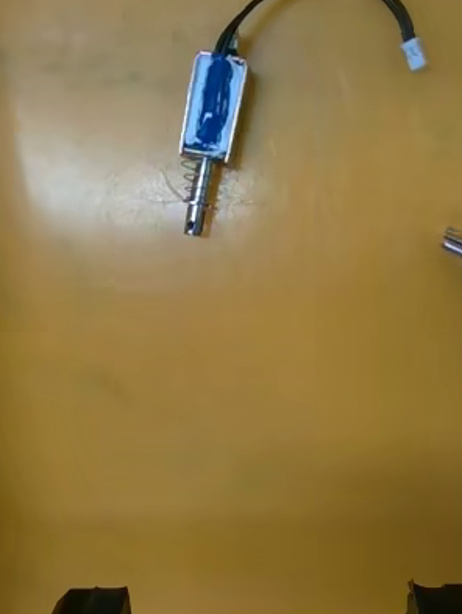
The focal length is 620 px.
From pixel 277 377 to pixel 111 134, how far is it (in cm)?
9.4

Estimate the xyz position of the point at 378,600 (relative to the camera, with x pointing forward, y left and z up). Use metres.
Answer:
(0.205, -0.051, -0.101)

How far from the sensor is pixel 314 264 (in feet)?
0.635

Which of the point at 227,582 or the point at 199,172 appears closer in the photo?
the point at 199,172

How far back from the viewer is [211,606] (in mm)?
216

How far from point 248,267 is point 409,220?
0.172ft

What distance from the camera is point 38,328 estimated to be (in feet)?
0.694

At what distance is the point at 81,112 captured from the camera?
7.83 inches

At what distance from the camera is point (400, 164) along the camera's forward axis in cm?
18.5

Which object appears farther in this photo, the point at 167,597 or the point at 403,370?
the point at 167,597

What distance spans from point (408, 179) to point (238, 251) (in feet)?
0.188

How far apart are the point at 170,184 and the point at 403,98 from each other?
0.076 metres

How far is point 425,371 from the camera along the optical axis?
0.193m

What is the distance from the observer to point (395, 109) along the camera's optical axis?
0.602 feet

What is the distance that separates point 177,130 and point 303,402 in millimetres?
96

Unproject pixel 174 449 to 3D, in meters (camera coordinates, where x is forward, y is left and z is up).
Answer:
(0.210, 0.019, -0.049)

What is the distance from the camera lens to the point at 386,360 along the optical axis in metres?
0.194

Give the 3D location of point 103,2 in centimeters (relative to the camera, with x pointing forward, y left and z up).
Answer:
(19.3, 3.9, 9.4)

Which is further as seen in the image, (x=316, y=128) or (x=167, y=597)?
(x=167, y=597)

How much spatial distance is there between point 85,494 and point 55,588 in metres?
0.039

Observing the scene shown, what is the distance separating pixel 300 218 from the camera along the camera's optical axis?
19.2 cm
